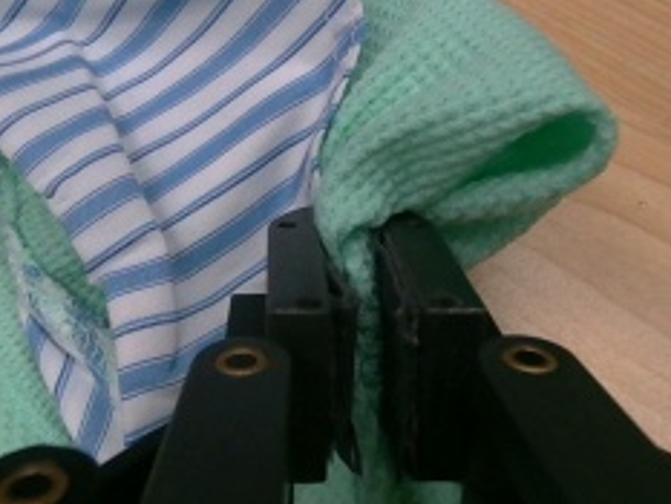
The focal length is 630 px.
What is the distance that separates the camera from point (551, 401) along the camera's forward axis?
0.213 feet

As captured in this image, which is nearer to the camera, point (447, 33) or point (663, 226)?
point (447, 33)

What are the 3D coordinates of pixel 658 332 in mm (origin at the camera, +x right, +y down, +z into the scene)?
(65, 16, 133)

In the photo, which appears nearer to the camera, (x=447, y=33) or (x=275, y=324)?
(x=275, y=324)

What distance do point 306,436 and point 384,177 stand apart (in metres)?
0.04

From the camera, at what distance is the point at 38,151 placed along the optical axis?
9.5 cm

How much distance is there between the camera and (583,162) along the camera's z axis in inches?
3.77

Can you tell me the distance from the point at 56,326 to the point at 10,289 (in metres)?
0.02

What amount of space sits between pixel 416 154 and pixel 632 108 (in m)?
0.09

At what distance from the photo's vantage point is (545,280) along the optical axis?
13.7 centimetres

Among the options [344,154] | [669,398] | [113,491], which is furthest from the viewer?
[669,398]

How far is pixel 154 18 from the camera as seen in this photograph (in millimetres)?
110

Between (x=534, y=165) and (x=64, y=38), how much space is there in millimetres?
88

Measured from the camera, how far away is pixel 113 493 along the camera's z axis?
0.197ft

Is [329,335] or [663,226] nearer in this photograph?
[329,335]

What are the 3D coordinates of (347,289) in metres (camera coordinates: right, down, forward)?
(0.001, 0.005, 0.089)

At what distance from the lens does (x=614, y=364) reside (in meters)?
0.13

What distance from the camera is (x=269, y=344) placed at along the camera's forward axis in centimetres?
7.2

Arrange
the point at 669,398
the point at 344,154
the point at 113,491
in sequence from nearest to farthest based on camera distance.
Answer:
the point at 113,491
the point at 344,154
the point at 669,398

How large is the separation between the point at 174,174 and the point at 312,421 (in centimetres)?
5.1

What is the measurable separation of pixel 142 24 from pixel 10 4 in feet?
0.08

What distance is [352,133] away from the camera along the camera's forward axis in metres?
0.10

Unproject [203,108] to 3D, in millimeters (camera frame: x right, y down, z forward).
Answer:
(-24, -26, 111)
